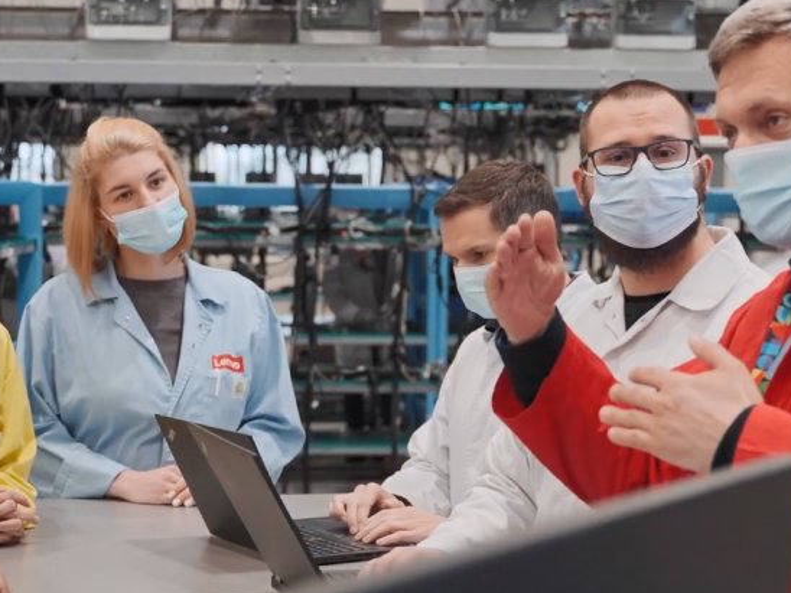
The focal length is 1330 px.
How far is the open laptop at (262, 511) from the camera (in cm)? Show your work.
Edge pixels: (157, 415), (341, 564)
True size ≈ 37.2 cm
Size in the image = √((341 − 157)² + (564 − 415)²) = 237 px
Depth = focal length × true size ÷ size in the image = 1330 × 37.2 ÷ 237 = 208.8 cm
